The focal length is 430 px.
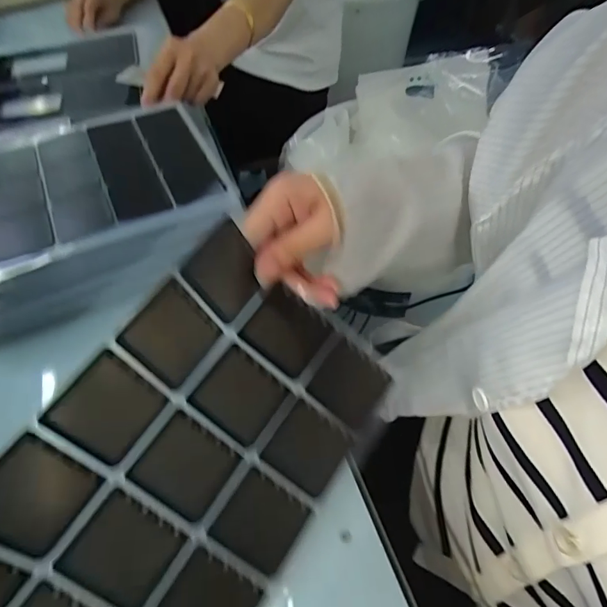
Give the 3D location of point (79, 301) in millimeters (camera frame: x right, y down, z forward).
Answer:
(-208, -2, 394)

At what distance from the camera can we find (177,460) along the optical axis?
25.3 cm

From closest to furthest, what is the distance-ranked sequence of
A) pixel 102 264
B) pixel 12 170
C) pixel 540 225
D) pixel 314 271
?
pixel 540 225 → pixel 314 271 → pixel 102 264 → pixel 12 170

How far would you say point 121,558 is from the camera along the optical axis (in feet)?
0.757

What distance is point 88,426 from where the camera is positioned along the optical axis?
0.226 metres

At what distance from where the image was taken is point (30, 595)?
209mm

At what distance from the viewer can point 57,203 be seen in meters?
0.396

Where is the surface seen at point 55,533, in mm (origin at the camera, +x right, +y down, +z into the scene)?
(-130, 120, 219)

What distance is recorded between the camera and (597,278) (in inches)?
8.08

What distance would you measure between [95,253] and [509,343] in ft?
1.078

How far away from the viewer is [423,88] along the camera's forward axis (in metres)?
1.020

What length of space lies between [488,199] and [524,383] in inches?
5.49

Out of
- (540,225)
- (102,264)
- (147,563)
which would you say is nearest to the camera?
(147,563)

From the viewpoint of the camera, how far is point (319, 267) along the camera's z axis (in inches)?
12.15

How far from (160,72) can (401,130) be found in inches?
27.51

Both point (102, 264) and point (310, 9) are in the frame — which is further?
point (310, 9)

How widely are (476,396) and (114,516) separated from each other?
0.240m

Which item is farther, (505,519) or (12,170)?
(12,170)

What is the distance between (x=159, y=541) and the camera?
0.240 metres

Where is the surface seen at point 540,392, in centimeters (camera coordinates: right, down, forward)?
(13.5, 5.1, 25.1)

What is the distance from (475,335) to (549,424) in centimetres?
7.5

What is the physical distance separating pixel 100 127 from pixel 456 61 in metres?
0.822

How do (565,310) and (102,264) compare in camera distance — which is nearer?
(565,310)
